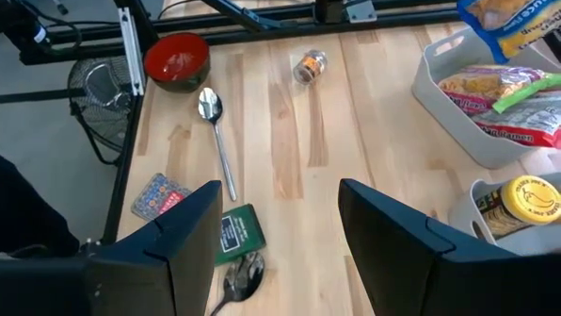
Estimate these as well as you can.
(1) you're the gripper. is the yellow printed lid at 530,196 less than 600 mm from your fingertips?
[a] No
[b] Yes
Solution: [b]
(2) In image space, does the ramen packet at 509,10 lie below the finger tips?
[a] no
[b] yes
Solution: [a]
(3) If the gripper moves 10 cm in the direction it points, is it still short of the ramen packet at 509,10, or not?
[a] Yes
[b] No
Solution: [a]
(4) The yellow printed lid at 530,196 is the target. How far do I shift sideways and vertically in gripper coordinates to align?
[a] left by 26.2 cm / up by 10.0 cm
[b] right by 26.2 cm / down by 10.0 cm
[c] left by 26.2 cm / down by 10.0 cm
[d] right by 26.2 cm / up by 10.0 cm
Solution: [b]
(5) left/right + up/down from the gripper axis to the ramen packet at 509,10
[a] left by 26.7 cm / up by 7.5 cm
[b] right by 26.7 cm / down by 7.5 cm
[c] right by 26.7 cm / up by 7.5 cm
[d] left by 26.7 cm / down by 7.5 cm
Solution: [c]
